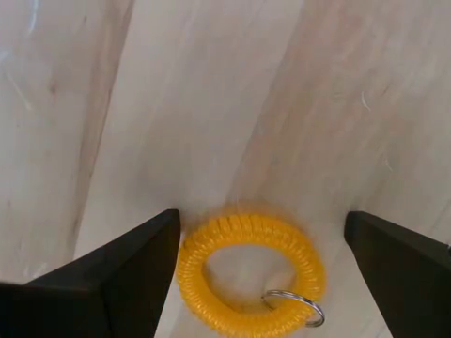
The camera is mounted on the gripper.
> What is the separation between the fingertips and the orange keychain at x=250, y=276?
From the fingertips, the distance to the orange keychain at x=250, y=276 comes to 0.8 inches.
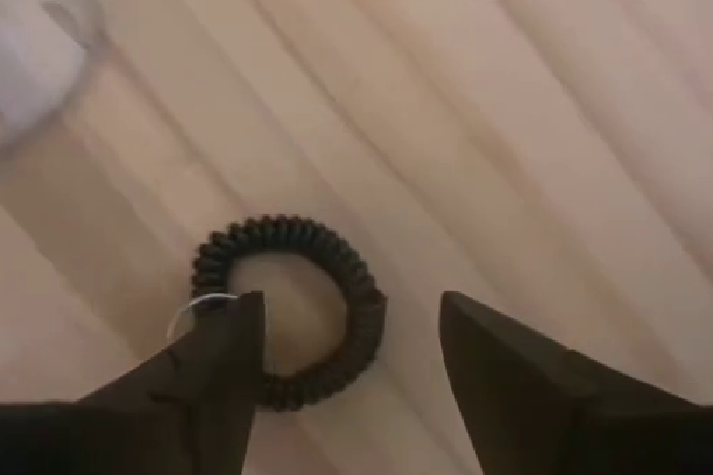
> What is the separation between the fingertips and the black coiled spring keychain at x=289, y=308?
From the fingertips, the distance to the black coiled spring keychain at x=289, y=308 comes to 1.2 inches.
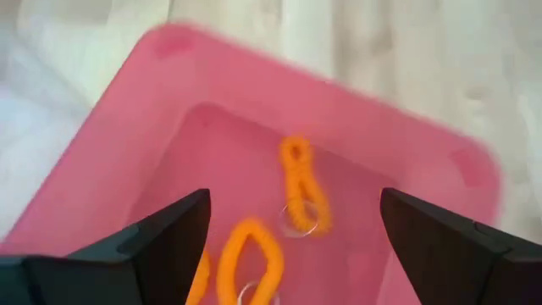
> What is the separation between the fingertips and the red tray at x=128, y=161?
From the fingertips, the distance to the red tray at x=128, y=161 comes to 5.2 inches.
